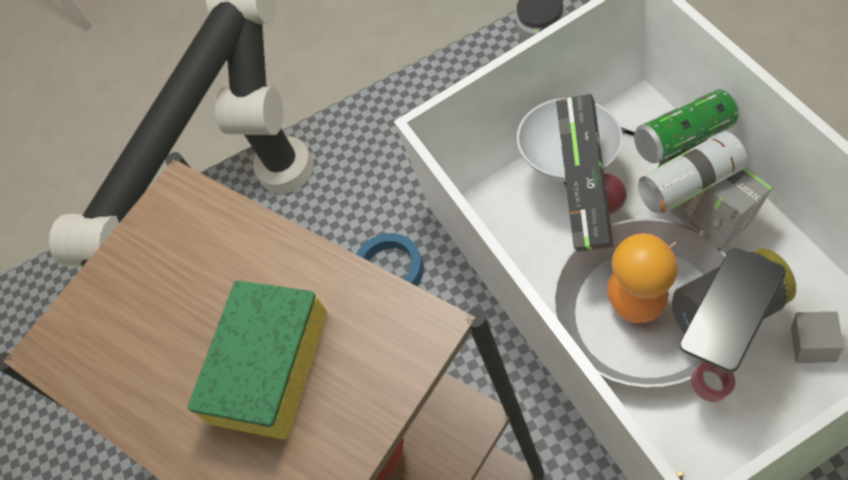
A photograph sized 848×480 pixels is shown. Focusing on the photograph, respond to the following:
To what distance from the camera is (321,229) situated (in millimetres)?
1377

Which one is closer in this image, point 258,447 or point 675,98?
point 258,447

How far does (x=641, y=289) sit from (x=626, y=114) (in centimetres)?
38.4

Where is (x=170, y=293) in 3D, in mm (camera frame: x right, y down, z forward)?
(-224, 47, 792)

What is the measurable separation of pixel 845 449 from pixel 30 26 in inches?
103.08

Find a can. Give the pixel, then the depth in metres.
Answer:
[686,126], 1.118 metres

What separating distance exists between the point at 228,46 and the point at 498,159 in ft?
1.380

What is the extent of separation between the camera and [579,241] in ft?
3.701

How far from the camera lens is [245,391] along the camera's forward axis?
2.250ft

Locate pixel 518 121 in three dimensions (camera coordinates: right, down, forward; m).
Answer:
(0.136, -0.171, 1.289)

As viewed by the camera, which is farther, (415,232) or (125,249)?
(415,232)

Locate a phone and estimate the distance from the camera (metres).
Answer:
[732,309], 1.012 metres

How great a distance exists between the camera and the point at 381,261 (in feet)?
4.351

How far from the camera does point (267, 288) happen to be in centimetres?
72.7

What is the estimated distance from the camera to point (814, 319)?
109.4 cm

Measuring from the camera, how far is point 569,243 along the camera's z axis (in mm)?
1270

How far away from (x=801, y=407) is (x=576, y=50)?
54.9 cm

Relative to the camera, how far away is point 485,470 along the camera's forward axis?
3.707ft
